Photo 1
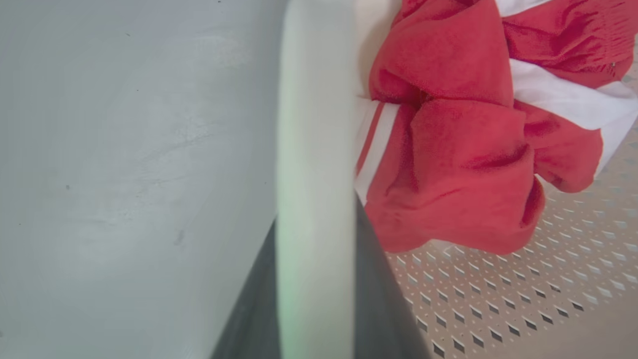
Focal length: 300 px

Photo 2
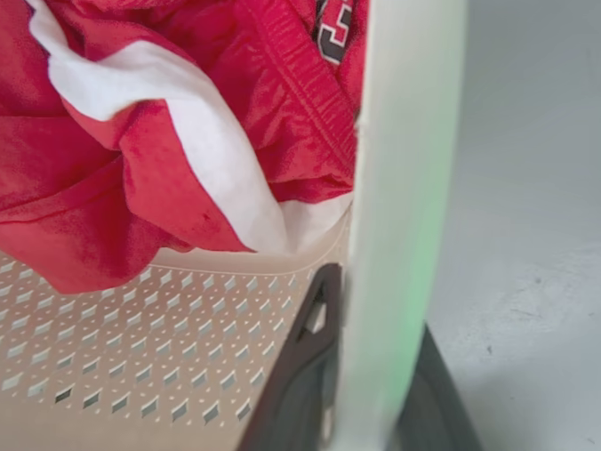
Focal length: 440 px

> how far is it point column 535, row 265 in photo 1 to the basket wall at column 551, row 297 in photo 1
about 27 millimetres
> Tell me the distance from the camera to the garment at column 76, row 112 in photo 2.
about 192 millimetres
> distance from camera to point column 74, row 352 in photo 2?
about 195 millimetres
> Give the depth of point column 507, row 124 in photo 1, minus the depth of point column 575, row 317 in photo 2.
-73 millimetres
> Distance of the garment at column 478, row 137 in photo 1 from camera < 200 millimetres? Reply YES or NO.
YES
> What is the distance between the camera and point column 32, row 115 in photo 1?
about 209 millimetres
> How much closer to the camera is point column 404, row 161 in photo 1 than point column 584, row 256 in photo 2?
38 millimetres
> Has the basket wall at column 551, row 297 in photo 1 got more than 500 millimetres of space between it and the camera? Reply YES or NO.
NO
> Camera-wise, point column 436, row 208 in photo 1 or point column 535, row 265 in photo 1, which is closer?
point column 436, row 208 in photo 1
